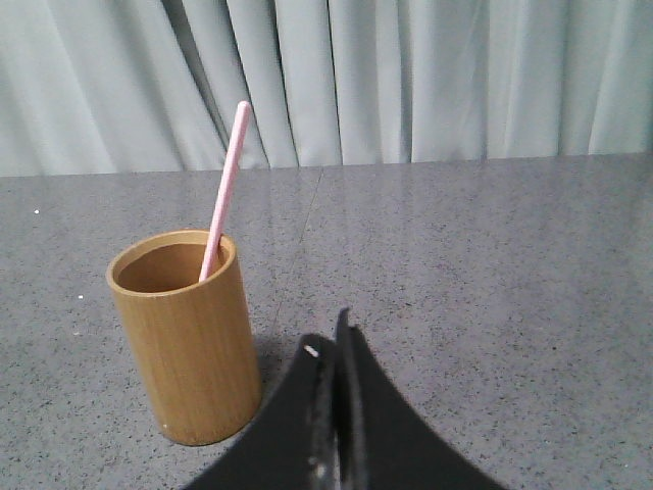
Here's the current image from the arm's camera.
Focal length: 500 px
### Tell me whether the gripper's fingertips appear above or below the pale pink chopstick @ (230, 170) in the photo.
below

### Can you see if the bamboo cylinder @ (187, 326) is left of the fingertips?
yes

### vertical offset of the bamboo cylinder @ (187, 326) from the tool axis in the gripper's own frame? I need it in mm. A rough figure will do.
down 89 millimeters

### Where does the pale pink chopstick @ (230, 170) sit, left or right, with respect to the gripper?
left

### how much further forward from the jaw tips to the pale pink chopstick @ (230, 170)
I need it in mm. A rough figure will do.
237 millimeters

